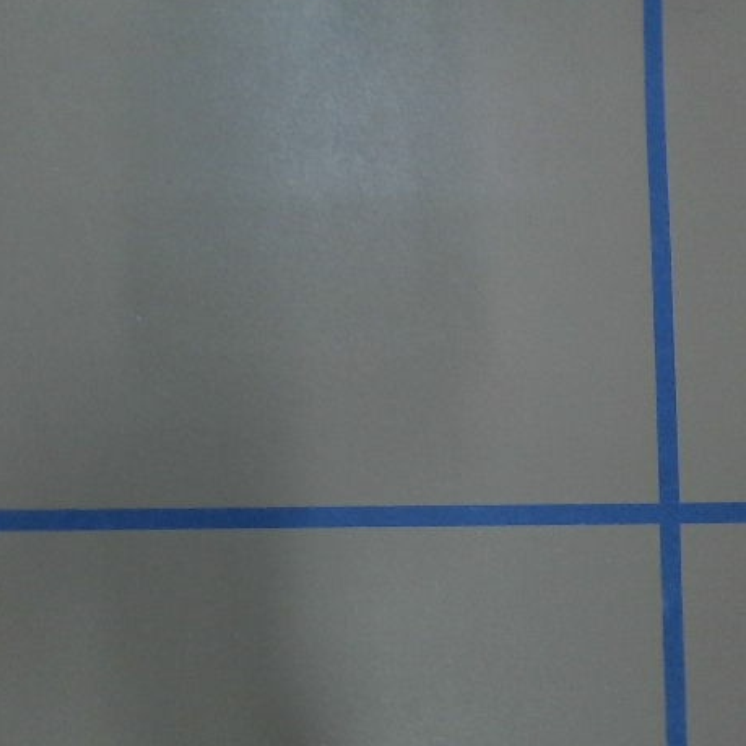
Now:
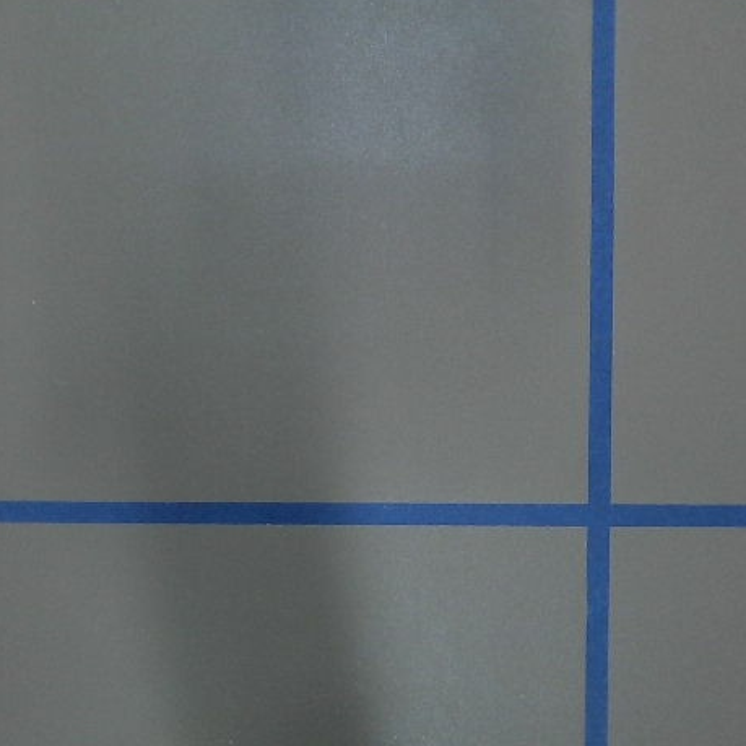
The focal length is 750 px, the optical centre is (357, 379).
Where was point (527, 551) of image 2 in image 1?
[608, 548]
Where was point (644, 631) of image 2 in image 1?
[714, 620]
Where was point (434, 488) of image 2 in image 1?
[522, 490]
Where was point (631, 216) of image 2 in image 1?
[685, 248]
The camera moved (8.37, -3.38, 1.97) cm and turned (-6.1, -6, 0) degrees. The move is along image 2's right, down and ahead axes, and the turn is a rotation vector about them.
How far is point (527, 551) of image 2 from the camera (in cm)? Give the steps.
Match in image 1: (608, 548)
Lens distortion: small
Corrected for the turn = (608, 548) rotated by (6.1, 6, 0) degrees = (693, 471)
Disparity in x = 693 - 527 = 166 px
Pixels from centre = 693 - 357 = 336 px
Depth = (focal length * move right - pixels from centre * move ahead) / disparity = (750 * 8.37 - 336 * 1.97) / 166 = (6277.5 - 661.92) / 166 = 5615.58 / 166 = 33.8 cm
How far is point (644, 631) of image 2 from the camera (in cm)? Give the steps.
Match in image 1: (714, 620)
Lens distortion: small
Corrected for the turn = (714, 620) rotated by (6.1, 6, 0) degrees = (804, 546)
Disparity in x = 804 - 644 = 160 px
Pixels from centre = 804 - 357 = 447 px
Depth = (focal length * move right - pixels from centre * move ahead) / disparity = (750 * 8.37 - 447 * 1.97) / 160 = (6277.5 - 880.59) / 160 = 5396.91 / 160 = 33.7 cm
